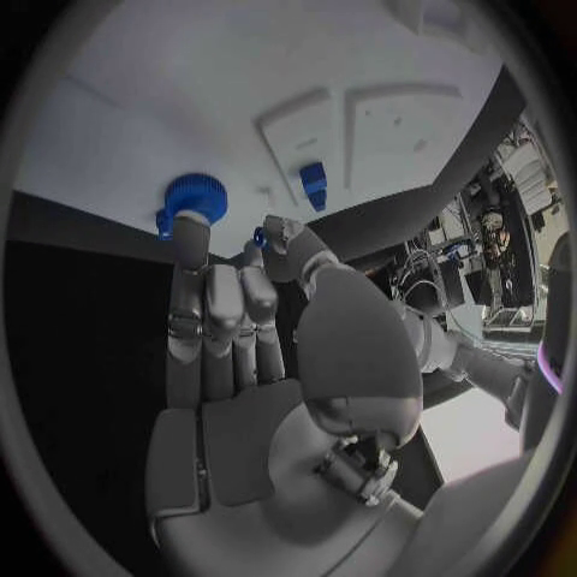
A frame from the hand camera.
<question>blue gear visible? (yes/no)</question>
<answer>Yes</answer>
